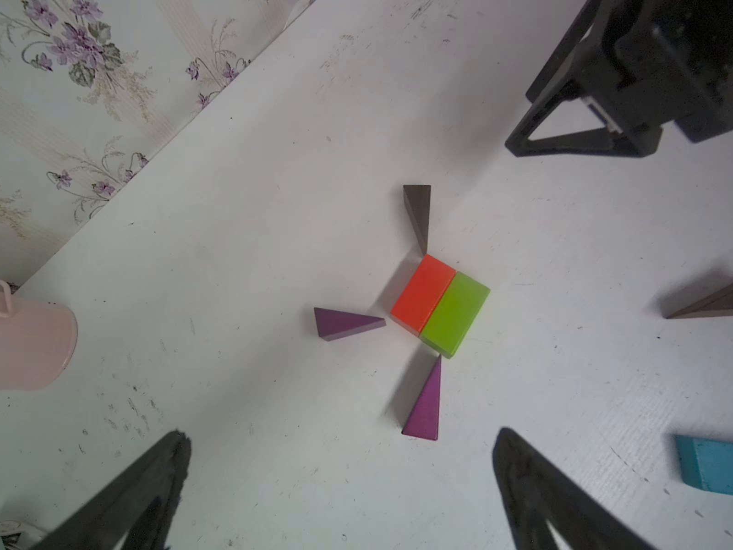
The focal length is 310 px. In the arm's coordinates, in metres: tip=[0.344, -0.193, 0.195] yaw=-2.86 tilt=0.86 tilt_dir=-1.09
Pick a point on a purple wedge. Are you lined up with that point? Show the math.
Purple wedge: pixel (425, 404)
Going straight down, the gripper lands at: (390, 416)
Error right in the picture: about 0.029 m
Error up in the picture: about 0.009 m
Picture right, in the arm's axes = (cos(yaw), sin(yaw)) = (cos(-2.86), sin(-2.86)) = (-0.961, -0.278)
Picture up, in the arm's axes = (-sin(yaw), cos(yaw)) = (0.278, -0.961)
Move = error right * picture right + error up * picture up = 0.029 * (-0.961, -0.278) + 0.009 * (0.278, -0.961) = (-0.025, -0.017) m
Goal = tip + move = (0.344, -0.193) + (-0.025, -0.017) = (0.319, -0.210) m
Distance to move = sqrt((-0.025)^2 + (-0.017)^2) = 0.030 m
Lined up (within 0.02 m)? 0.030 >= 0.02, so no
